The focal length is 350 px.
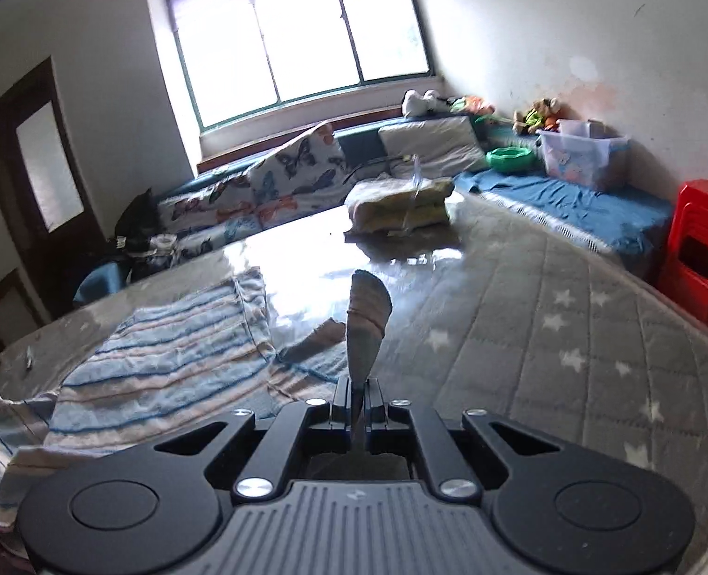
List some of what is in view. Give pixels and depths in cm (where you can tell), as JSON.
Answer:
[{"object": "window", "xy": [300, 36]}, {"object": "blue-and-beige garment", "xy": [179, 334], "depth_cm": 38.0}, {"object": "mattress", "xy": [565, 316], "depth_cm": 25.6}]

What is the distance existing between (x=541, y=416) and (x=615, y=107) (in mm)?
1701

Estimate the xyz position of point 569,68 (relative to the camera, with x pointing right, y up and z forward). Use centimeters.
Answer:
(110.2, 115.0, 125.1)

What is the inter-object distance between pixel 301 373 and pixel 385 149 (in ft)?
6.43

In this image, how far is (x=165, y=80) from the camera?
1.62 meters

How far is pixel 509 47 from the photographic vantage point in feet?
5.25

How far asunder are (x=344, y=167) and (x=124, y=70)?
63.15 inches

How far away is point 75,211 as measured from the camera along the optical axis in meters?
2.06

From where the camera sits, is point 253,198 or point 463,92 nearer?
point 253,198

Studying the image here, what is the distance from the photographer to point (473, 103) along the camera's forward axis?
2.06 m

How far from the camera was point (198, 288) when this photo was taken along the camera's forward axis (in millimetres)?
490

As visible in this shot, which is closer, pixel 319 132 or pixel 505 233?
pixel 505 233

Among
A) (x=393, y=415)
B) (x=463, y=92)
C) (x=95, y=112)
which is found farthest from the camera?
(x=463, y=92)

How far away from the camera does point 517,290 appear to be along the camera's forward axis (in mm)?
306

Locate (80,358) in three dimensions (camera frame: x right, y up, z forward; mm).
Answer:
(-418, -102, 396)

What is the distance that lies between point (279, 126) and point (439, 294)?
8.438ft

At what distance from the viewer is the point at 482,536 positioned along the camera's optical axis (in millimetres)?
41

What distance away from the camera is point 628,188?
1.19m
